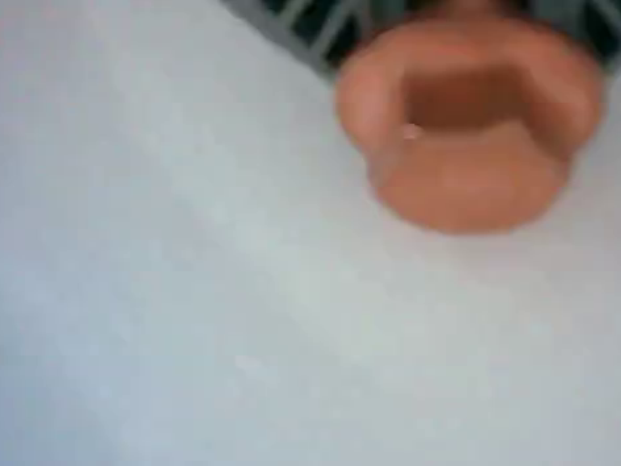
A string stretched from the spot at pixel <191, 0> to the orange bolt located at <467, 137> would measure 0.07 m.
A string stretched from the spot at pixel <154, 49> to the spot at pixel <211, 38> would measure 0.01 m.
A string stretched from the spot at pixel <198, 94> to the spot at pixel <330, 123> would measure 0.03 m.
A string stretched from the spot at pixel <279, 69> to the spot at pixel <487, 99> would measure 0.05 m.
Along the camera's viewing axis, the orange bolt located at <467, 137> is 0.07 m out.
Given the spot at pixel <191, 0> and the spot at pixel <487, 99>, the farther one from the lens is the spot at pixel <191, 0>.
